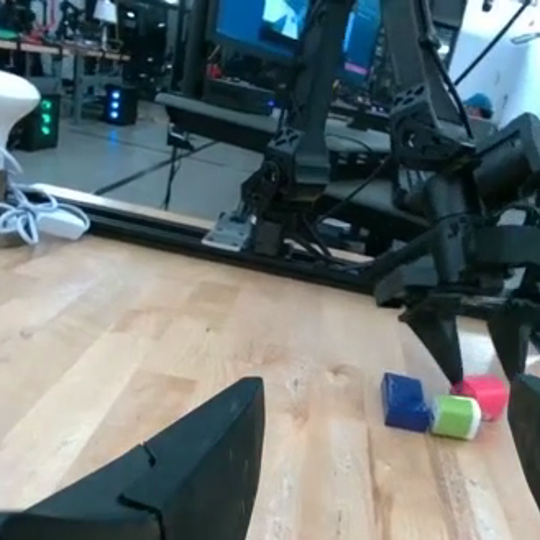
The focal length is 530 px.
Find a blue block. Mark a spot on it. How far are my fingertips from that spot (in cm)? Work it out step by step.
Where the fingertips would meet: at (385, 394), depth ≈ 11.0 cm
Blue block: at (406, 411), depth ≈ 42.9 cm
Forward = object depth - fingertip depth = 42.9 - 11.0 = 31.9 cm
Right of the fingertips ≈ 4.7 cm
Down from the fingertips ≈ 7.0 cm
Distance = sqrt(forward^2 + right^2 + down^2) = sqrt(31.9^2 + 4.7^2 + 7.0^2) = 33.0 cm
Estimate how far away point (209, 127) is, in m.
1.098
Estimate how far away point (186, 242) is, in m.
0.678
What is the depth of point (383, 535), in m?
0.320
